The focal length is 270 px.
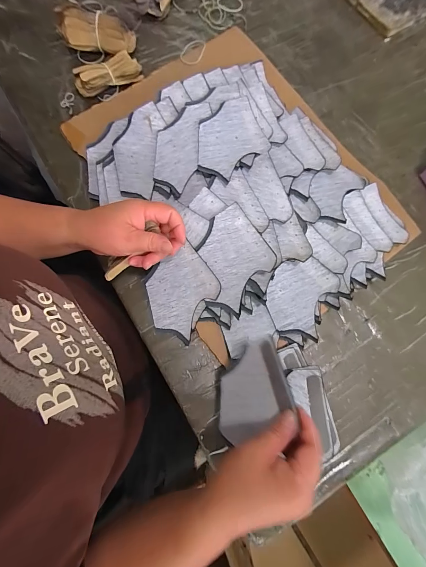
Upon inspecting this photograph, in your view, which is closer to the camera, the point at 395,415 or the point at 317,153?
the point at 395,415

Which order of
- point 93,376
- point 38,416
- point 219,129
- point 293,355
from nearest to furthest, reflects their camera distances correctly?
point 38,416
point 93,376
point 293,355
point 219,129

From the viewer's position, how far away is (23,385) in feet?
0.69

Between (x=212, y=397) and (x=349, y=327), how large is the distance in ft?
0.72

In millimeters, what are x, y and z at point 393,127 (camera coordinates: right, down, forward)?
(311, -270, 470)

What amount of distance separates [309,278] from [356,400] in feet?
0.58

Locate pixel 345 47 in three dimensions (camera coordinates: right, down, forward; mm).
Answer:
(250, -445, 513)

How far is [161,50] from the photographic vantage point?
0.49 metres

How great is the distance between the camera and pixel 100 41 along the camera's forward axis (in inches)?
17.84

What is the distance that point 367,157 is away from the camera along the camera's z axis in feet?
1.50

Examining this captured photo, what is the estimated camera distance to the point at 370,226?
0.41 meters

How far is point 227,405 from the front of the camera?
1.083 ft

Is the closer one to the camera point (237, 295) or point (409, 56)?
point (237, 295)

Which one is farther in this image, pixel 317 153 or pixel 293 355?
pixel 317 153

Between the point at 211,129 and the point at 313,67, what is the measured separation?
26.1 centimetres

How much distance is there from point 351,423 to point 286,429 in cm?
15.5

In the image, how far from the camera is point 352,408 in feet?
1.21

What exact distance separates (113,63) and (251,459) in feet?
1.96

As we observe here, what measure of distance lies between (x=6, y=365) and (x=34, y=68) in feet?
1.72

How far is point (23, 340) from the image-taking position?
227 mm

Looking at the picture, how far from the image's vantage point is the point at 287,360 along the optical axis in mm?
356

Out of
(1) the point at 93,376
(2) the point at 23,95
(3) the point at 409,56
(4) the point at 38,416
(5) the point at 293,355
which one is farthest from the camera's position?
(3) the point at 409,56

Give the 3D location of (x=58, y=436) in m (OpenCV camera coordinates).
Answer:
(-0.119, 0.118, 0.210)
